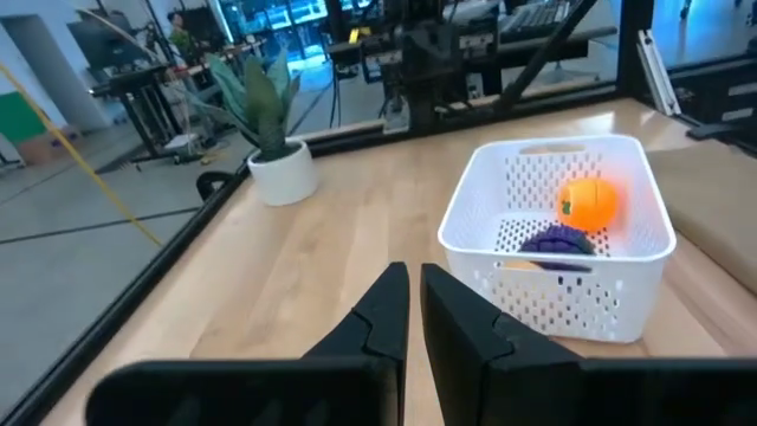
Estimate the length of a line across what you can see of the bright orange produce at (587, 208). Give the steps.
Real span ~ 5.0 cm
Endpoints: (587, 178), (587, 231)
Span in pixels = 231 - 178 = 53 px
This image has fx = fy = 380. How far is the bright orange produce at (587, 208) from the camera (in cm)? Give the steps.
Depth = focal length * real span / span in pixels = 380 * 5.0 / 53 = 35.8 cm
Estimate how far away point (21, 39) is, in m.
4.265
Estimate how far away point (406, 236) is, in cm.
45.5
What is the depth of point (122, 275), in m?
2.288
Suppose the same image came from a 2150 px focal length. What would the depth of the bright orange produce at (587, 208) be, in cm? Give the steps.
Depth = focal length * real span / span in pixels = 2150 * 5.0 / 53 = 202.8 cm
